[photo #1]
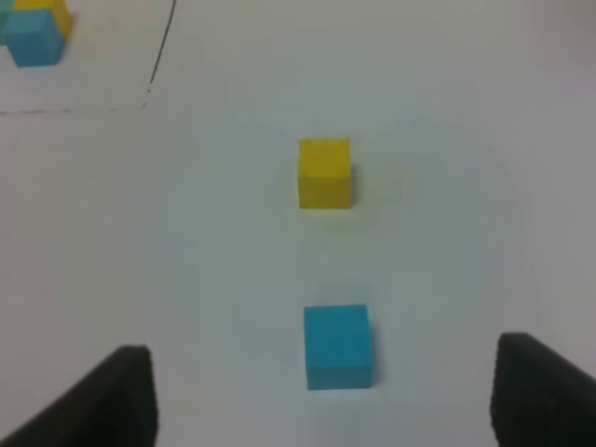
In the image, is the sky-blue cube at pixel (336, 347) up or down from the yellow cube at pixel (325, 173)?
down
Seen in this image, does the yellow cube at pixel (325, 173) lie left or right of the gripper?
right
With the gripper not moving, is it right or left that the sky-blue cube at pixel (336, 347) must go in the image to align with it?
left
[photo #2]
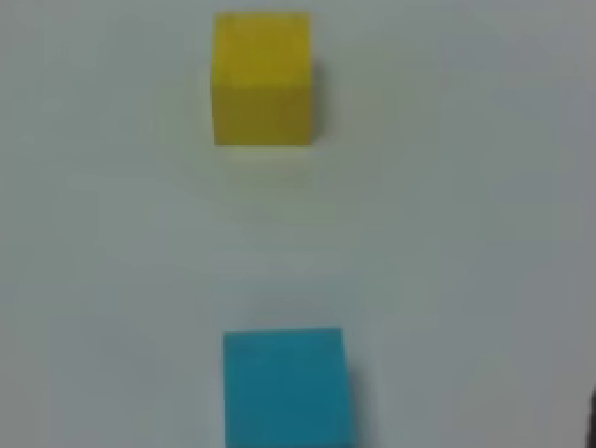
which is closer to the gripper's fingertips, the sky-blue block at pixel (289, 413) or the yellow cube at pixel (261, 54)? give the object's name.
the sky-blue block
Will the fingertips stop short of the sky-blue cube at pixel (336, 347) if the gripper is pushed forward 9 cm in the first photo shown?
yes
